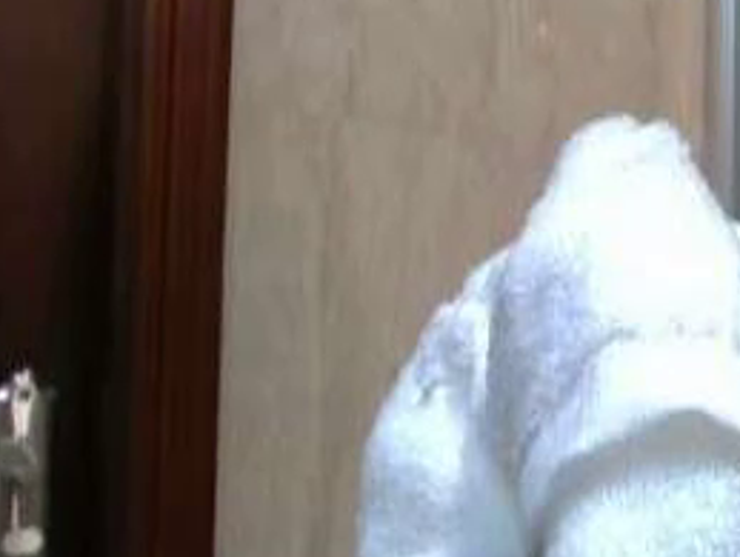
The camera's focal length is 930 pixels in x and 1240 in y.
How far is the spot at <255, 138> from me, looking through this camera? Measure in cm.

The spot at <255, 138> appears at a camera distance of 78.9 cm.

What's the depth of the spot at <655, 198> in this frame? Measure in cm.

The spot at <655, 198> sits 21.3 cm from the camera.

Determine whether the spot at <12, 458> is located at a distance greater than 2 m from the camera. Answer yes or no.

No

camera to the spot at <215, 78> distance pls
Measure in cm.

From the lens, the spot at <215, 78> is about 75.8 cm away.

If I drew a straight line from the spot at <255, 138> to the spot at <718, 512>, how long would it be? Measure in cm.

From the spot at <255, 138> to the spot at <718, 512> it is 64.5 cm.

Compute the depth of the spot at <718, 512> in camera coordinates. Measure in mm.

The spot at <718, 512> is at a depth of 175 mm.

